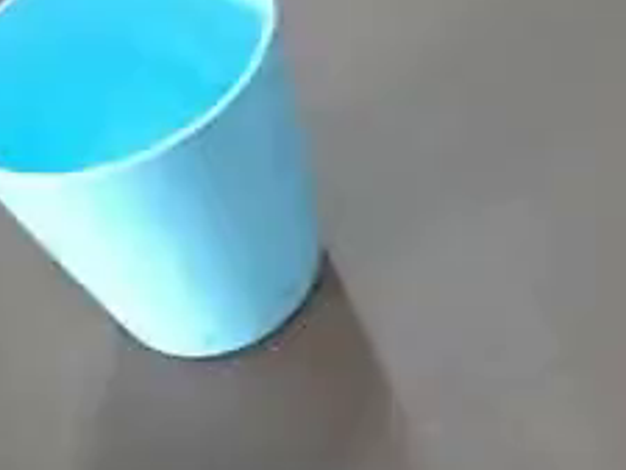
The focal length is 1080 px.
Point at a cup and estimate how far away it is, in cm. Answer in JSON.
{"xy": [115, 101], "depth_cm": 27.5}
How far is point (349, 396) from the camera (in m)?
0.261
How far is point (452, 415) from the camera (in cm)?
25.2
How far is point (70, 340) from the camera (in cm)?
29.1
